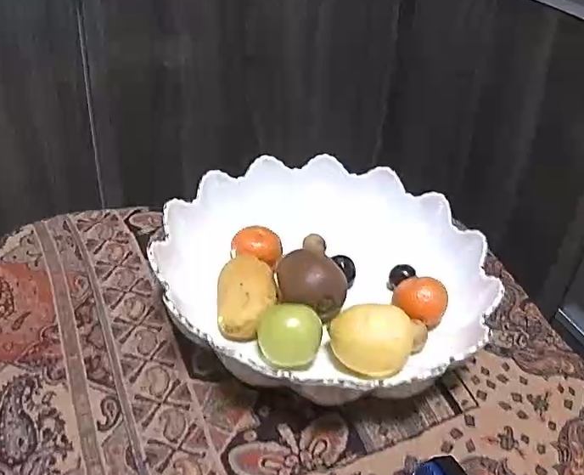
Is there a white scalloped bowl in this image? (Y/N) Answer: Y
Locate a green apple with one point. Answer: 289,335
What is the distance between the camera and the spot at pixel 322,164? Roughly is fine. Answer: 53 cm
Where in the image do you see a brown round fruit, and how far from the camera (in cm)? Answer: 311,278, 40 cm
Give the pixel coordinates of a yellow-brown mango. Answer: 244,296
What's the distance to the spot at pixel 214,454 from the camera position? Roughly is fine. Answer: 32 cm
